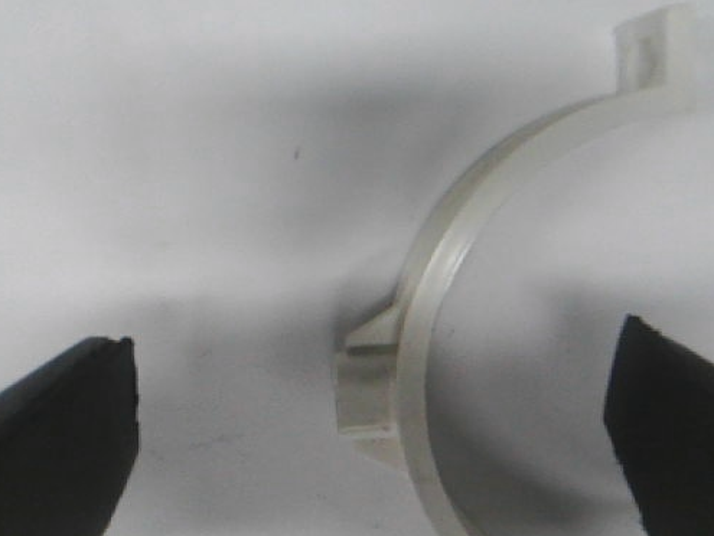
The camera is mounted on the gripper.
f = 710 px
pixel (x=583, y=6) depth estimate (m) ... 0.148
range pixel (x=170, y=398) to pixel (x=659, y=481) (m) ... 0.099
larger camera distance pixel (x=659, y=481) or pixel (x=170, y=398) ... pixel (x=170, y=398)
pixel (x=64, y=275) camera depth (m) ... 0.148
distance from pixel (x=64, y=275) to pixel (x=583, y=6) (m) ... 0.123
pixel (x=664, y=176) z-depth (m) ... 0.155
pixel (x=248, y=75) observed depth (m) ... 0.145
